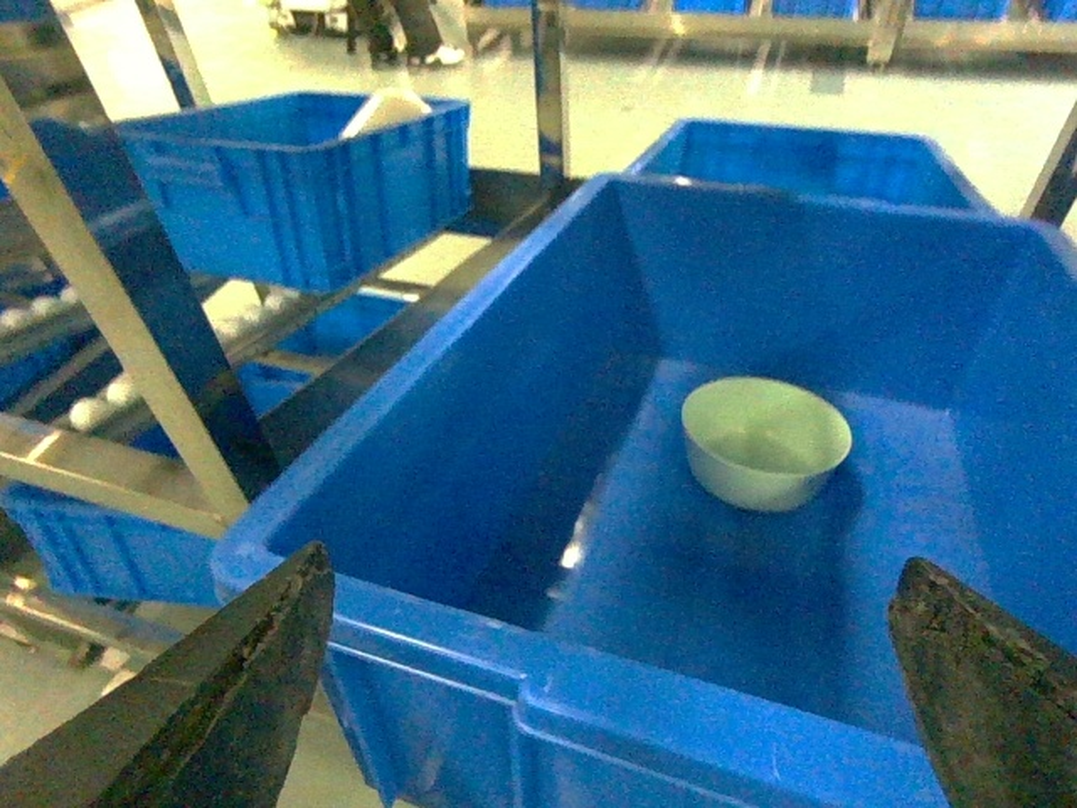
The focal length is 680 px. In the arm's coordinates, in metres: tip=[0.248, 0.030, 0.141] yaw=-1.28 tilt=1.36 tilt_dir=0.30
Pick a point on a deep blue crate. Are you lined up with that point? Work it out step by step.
Deep blue crate: at (556, 706)
Spot straight below the gripper: below the picture
Error right in the picture ≈ -0.013 m
Error up in the picture ≈ 0.020 m
Picture right, in the arm's axes = (cos(yaw), sin(yaw)) = (cos(-1.28), sin(-1.28)) = (0.287, -0.958)
Picture up, in the arm's axes = (-sin(yaw), cos(yaw)) = (0.958, 0.287)
Move = error right * picture right + error up * picture up = -0.013 * (0.287, -0.958) + 0.020 * (0.958, 0.287) = (0.015, 0.018) m
New position = tip + move = (0.248, 0.030) + (0.015, 0.018) = (0.263, 0.048) m
Distance to move = sqrt(0.015^2 + 0.018^2) = 0.023 m
Lined up (within 0.02 m)? 0.023 >= 0.02, so no
